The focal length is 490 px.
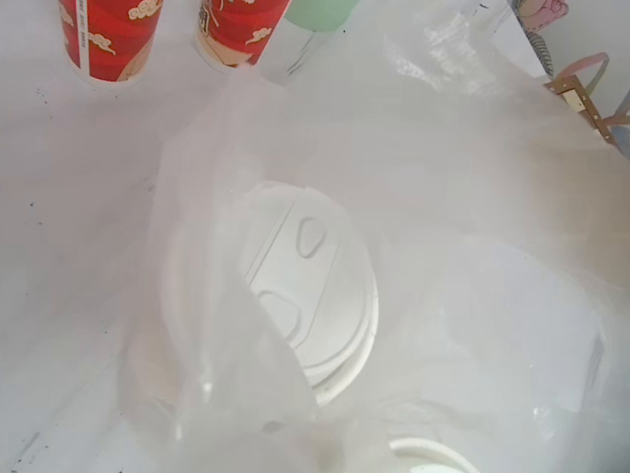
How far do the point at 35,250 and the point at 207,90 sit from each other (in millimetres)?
184

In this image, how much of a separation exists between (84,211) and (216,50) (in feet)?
0.538

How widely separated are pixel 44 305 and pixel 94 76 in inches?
6.48

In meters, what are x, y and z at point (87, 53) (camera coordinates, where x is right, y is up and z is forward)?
(-0.161, 0.119, 0.351)

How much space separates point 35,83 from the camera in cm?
36.0

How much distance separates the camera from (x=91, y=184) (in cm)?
35.0

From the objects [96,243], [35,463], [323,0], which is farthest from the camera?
[323,0]

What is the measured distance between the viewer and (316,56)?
1.588ft

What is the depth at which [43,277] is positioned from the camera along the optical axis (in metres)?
0.314

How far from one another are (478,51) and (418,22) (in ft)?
0.265

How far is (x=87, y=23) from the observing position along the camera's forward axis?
326 millimetres

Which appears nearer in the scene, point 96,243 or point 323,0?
point 96,243

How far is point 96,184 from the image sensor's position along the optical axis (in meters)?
0.351

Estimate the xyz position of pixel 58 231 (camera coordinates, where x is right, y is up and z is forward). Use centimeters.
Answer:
(-17.4, 0.3, 32.8)

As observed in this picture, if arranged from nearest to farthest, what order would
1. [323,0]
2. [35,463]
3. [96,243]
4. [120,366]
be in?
[35,463]
[120,366]
[96,243]
[323,0]

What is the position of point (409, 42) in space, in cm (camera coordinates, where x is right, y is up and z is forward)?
(10.0, 19.3, 54.8)

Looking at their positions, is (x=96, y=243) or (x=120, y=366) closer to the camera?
(x=120, y=366)

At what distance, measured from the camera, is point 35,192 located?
1.089 feet

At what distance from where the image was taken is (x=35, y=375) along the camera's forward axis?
292 millimetres

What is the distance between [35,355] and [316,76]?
0.325 metres

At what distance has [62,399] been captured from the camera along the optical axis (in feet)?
0.961

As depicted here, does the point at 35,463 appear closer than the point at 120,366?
Yes

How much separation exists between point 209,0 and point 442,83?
273mm
